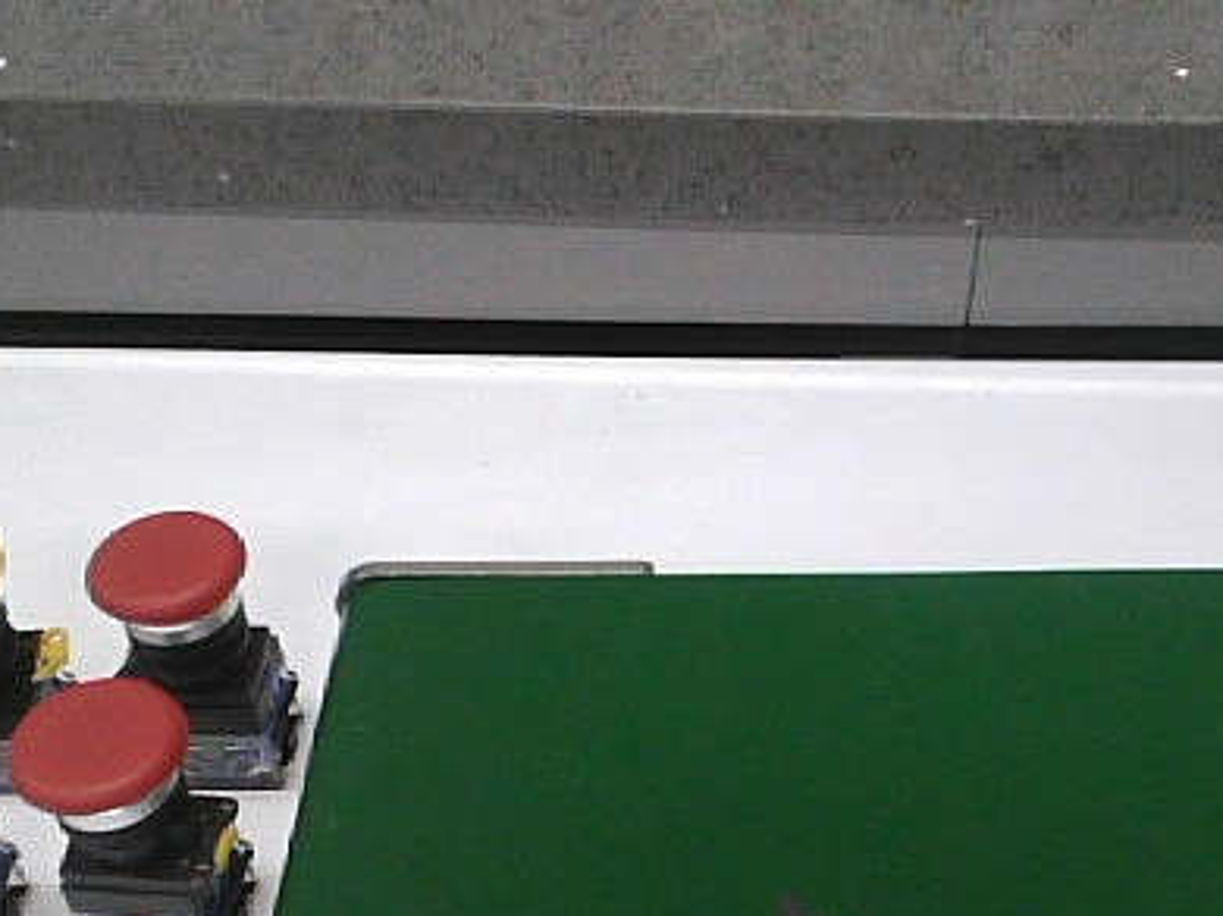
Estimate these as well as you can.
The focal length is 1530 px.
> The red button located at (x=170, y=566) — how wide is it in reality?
3.7 cm
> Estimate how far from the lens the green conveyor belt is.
33.7 cm
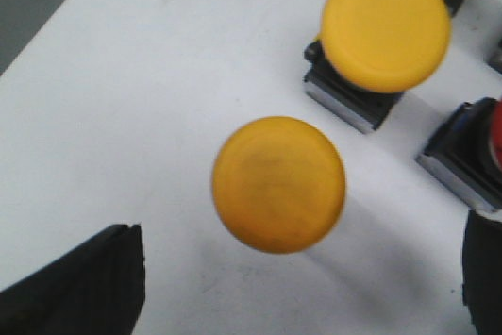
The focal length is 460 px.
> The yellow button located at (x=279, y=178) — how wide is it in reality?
3.7 cm
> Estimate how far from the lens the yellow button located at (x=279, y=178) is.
12.7 cm
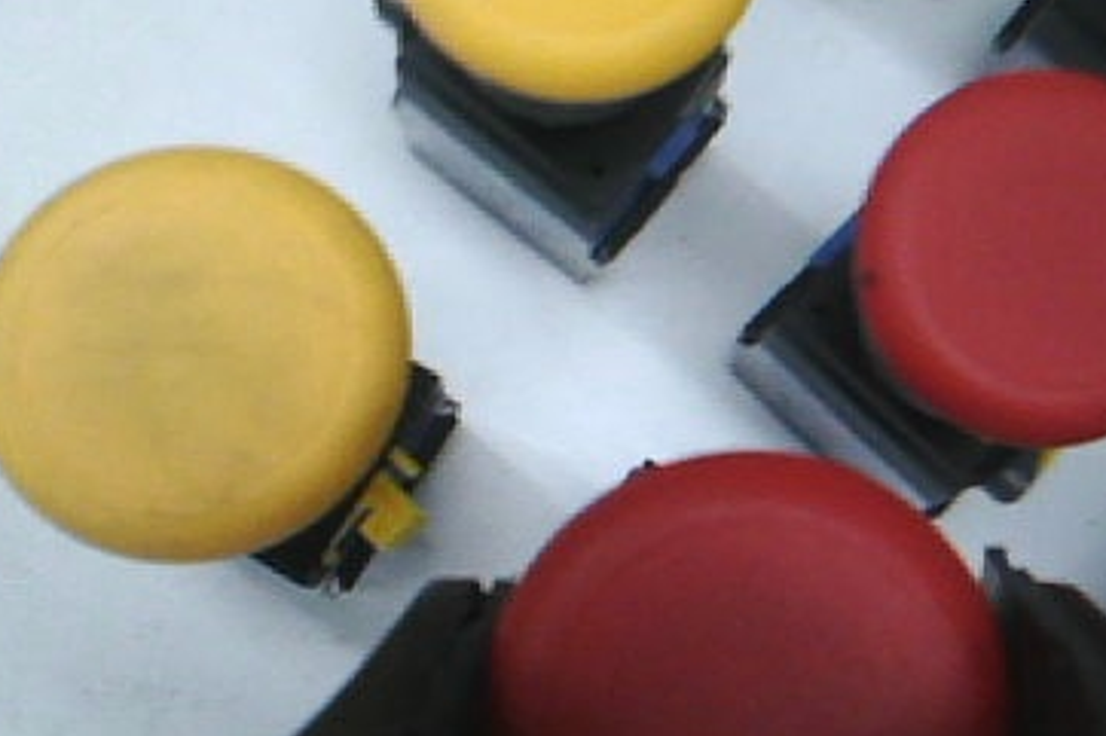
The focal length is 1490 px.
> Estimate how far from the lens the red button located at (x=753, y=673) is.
10.6 cm
